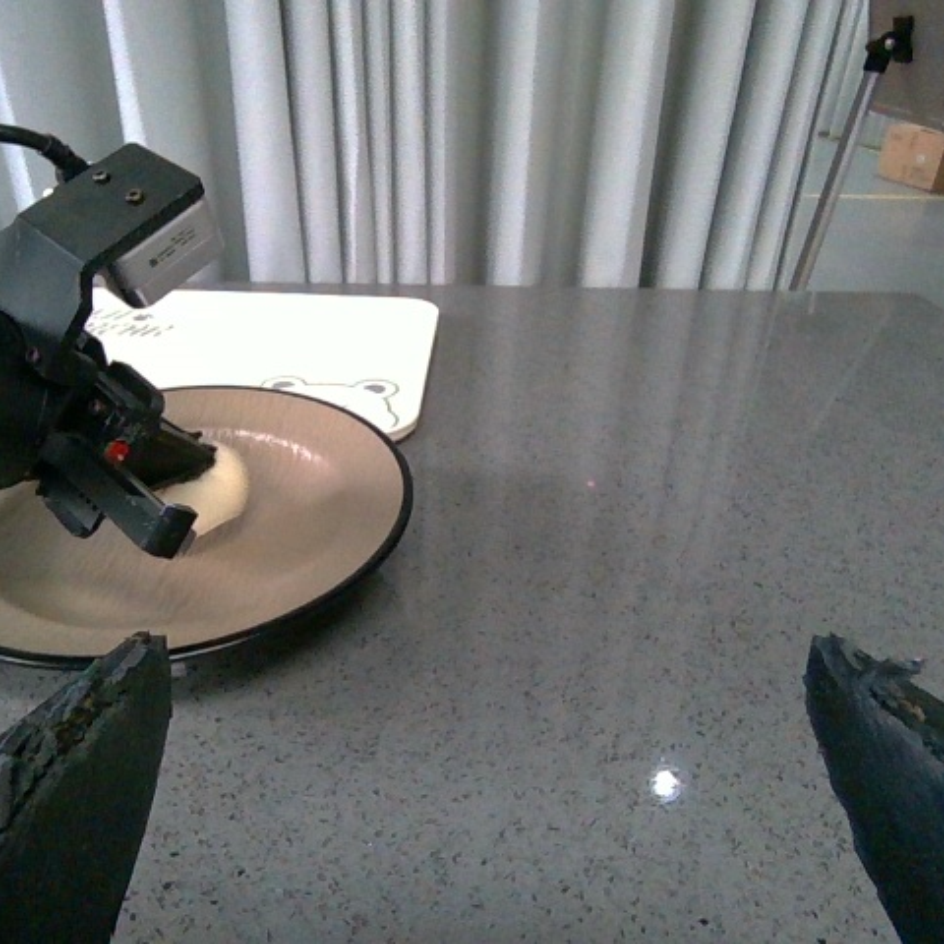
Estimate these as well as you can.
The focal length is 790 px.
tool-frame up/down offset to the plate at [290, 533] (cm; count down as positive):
14.0
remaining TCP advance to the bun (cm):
22.6
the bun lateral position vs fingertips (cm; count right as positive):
-8.9
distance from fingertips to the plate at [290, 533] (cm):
28.3
